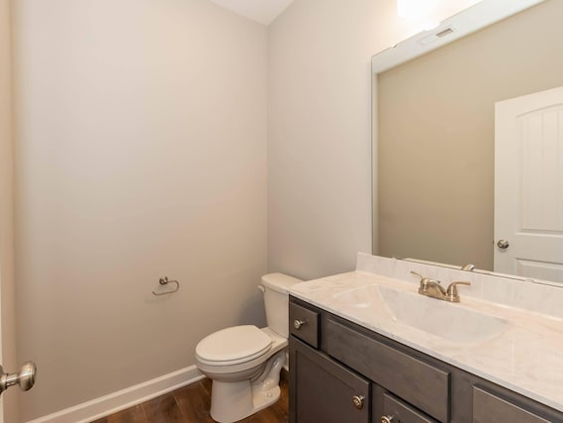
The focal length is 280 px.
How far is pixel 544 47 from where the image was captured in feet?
3.30

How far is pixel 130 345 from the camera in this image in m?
1.73

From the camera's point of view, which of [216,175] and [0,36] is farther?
[216,175]

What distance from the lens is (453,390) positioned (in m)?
0.73

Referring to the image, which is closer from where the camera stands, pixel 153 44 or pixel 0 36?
pixel 0 36

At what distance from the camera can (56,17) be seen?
4.76 ft

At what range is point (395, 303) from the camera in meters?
1.25

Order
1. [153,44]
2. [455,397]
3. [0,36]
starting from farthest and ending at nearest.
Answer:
[153,44] > [0,36] > [455,397]

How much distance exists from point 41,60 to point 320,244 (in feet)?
6.09

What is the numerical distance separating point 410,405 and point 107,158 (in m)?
1.83

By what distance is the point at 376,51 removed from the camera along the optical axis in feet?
4.89

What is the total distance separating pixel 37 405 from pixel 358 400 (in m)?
1.70

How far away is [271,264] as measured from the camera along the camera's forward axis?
2.30 meters

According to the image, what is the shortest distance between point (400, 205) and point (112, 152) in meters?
1.65

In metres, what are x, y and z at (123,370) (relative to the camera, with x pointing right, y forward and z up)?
(-0.98, 1.71, -0.98)

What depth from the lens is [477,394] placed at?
2.24 ft

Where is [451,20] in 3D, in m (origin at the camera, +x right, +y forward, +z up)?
(0.71, 1.21, 0.80)

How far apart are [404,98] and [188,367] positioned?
2.14 metres

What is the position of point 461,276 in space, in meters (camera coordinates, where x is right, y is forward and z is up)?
(0.73, 1.19, -0.27)

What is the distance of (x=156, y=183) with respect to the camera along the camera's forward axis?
1.80 metres

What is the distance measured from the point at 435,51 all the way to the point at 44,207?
6.80 feet

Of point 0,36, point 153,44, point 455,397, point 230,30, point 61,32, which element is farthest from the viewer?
point 230,30

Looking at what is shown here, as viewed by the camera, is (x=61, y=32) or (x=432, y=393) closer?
(x=432, y=393)
